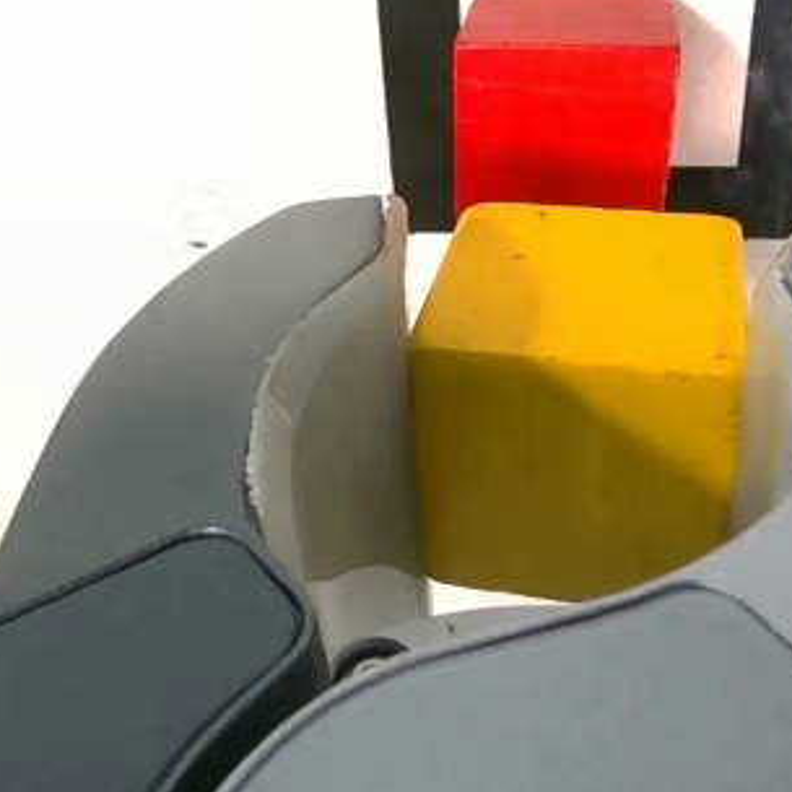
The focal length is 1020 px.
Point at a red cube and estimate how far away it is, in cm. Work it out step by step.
Location: (567, 76)
Edges: (455, 102), (673, 102)
Size in pixels = 673 − 455 = 218 px
Actual size ≈ 3.9 cm
Distance from the camera = focal length × actual size ÷ size in pixels = 1020 × 3.9 ÷ 218 = 18.2 cm
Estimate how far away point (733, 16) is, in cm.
21.1
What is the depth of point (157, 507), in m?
0.078
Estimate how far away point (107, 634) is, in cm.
6.9
